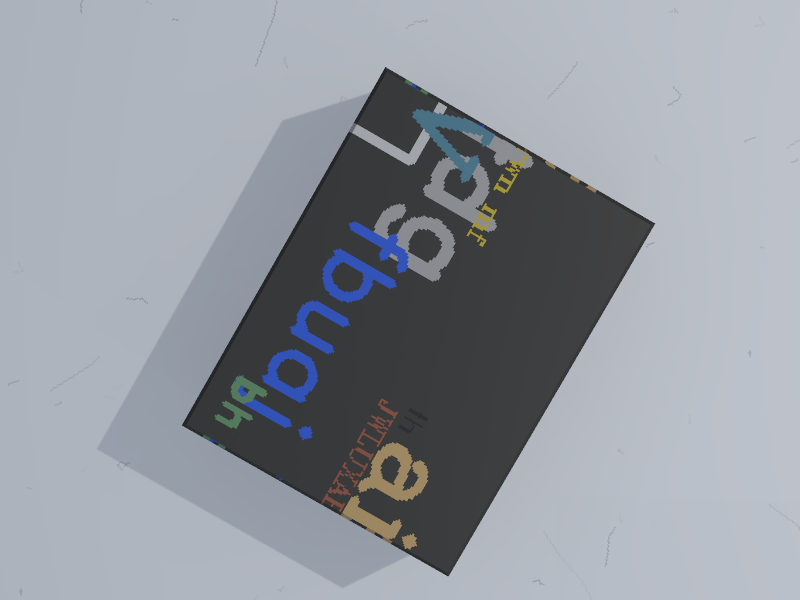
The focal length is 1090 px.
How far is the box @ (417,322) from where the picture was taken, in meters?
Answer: Along the camera's viewing axis, the box @ (417,322) is 0.217 metres out.
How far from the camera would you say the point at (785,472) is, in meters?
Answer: Looking through the camera, the point at (785,472) is about 0.248 metres away.
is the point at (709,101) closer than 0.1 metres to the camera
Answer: nope
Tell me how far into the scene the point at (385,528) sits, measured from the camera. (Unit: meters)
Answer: The point at (385,528) lies at roughly 0.219 metres from the camera.
